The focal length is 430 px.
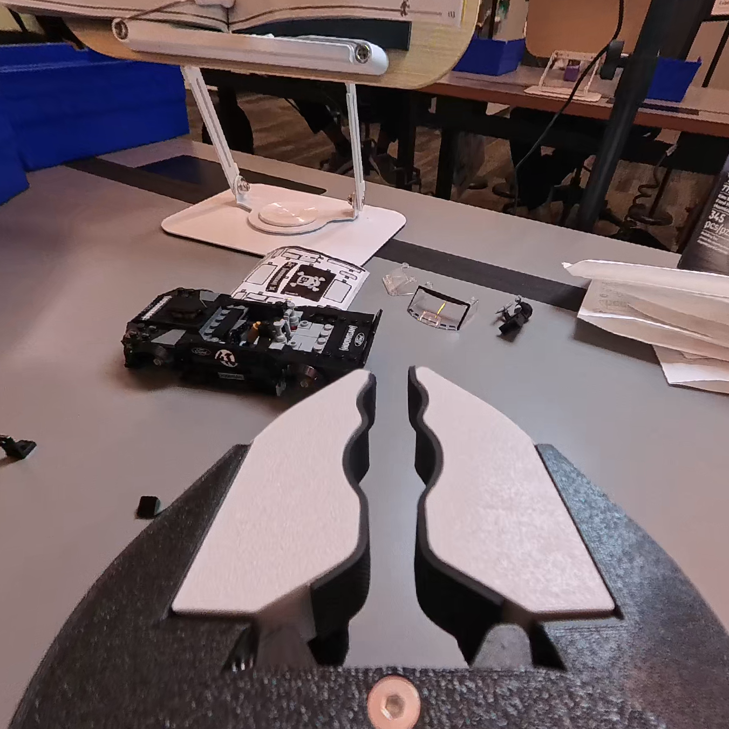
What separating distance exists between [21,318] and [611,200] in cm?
321.5

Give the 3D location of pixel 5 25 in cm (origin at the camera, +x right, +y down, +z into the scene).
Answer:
(-263.9, -248.3, 369.2)

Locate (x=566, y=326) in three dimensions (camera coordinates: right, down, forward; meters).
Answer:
(0.168, -0.029, 0.350)

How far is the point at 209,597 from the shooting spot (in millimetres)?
64

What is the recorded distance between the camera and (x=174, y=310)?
0.295m

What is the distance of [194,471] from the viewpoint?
234mm

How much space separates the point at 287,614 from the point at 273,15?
0.380 metres

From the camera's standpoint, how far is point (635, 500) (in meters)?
0.217

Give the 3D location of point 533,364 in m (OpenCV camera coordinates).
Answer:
(0.125, 0.002, 0.309)

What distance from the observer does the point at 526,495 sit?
0.258ft

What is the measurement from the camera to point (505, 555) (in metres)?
0.067

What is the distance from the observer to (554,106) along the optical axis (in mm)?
1356

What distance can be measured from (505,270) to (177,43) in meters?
0.323

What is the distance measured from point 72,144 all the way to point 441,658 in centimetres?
74.6

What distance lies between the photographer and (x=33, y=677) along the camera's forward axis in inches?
5.56

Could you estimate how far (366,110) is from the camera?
78.36 inches

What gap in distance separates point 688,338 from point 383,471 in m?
0.248
